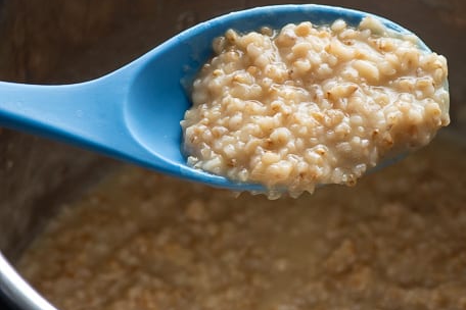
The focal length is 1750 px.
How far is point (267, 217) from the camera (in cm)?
61.3
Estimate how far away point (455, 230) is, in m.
0.610
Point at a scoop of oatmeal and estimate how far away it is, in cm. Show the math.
Pixel: (312, 103)
Endpoints: (183, 125), (445, 81)
Apparent span = sqrt((445 - 183)^2 + (125 - 81)^2) = 266 px
Actual span: about 8.0 cm
Depth = focal length * actual span / apparent span = 1750 * 8.0 / 266 = 52.6 cm
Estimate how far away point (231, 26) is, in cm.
54.9
